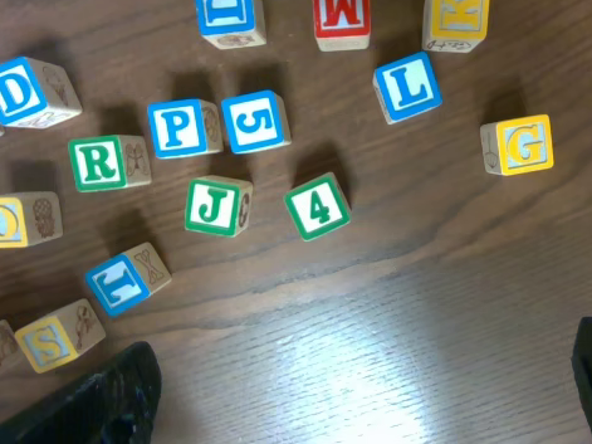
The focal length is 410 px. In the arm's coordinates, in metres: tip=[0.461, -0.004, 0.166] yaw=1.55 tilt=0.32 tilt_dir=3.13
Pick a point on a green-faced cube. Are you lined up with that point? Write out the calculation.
Green-faced cube: at (316, 204)
Going straight down, the gripper lands at: (354, 240)
Offset right in the picture: about -0.022 m
Offset up in the picture: about 0.026 m
Picture right, in the arm's axes = (cos(yaw), sin(yaw)) = (cos(1.55), sin(1.55)) = (0.021, 1.000)
Picture up, in the arm's axes = (-sin(yaw), cos(yaw)) = (-1.000, 0.021)
Move = offset right * picture right + offset up * picture up = -0.022 * (0.021, 1.000) + 0.026 * (-1.000, 0.021) = (-0.026, -0.021) m
New position = tip + move = (0.461, -0.004) + (-0.026, -0.021) = (0.435, -0.025) m
Distance to move = sqrt((-0.026)^2 + (-0.021)^2) = 0.033 m
Lined up (within 0.02 m)? 0.033 >= 0.02, so no
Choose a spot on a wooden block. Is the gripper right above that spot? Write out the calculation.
Wooden block: at (18, 222)
Going straight down, the gripper lands at: (354, 240)
Offset right in the picture: about -0.196 m
Offset up in the picture: about 0.014 m
Picture right, in the arm's axes = (cos(yaw), sin(yaw)) = (cos(1.55), sin(1.55)) = (0.021, 1.000)
Picture up, in the arm's axes = (-sin(yaw), cos(yaw)) = (-1.000, 0.021)
Move = offset right * picture right + offset up * picture up = -0.196 * (0.021, 1.000) + 0.014 * (-1.000, 0.021) = (-0.018, -0.196) m
New position = tip + move = (0.461, -0.004) + (-0.018, -0.196) = (0.443, -0.200) m
Distance to move = sqrt((-0.018)^2 + (-0.196)^2) = 0.197 m
Lined up (within 0.02 m)? 0.197 >= 0.02, so no
